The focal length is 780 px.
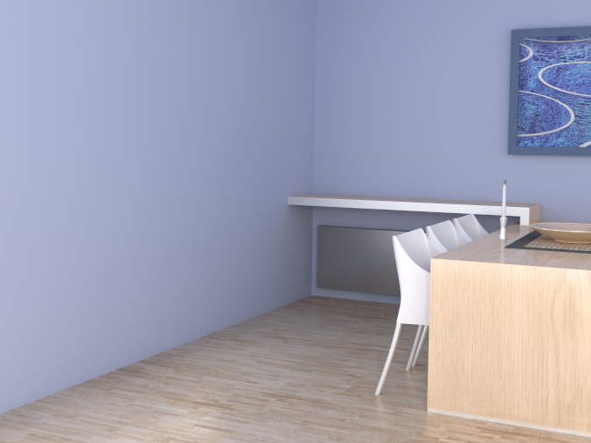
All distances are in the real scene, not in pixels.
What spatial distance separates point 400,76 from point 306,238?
1.50 meters

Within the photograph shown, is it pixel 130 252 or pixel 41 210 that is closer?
pixel 41 210

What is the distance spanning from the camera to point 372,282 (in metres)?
6.15

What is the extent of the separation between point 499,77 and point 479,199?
912mm

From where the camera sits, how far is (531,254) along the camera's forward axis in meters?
3.74

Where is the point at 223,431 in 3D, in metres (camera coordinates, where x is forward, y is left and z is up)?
(3.40, 0.31, -0.89)

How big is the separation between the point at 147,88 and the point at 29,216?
1.09m

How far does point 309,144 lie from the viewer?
6293 millimetres

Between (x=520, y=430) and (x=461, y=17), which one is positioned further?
(x=461, y=17)

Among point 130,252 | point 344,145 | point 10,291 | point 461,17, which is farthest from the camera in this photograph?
point 344,145

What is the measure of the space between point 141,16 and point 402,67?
93.5 inches

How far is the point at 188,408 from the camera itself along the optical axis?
3688 mm

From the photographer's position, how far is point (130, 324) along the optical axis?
439cm

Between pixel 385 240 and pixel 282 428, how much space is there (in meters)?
2.85

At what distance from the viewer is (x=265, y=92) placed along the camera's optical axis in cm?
561

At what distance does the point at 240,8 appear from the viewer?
17.1ft

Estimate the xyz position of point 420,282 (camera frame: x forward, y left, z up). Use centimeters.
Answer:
(378, -60, -29)

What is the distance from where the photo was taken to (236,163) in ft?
17.4

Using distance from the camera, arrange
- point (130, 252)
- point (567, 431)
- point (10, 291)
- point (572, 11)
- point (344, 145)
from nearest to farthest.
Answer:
1. point (567, 431)
2. point (10, 291)
3. point (130, 252)
4. point (572, 11)
5. point (344, 145)

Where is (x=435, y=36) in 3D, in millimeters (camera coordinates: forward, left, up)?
(5849, -1062, 1407)

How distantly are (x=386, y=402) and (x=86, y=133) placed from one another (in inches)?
78.6

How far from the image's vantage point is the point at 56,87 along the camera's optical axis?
3773 millimetres
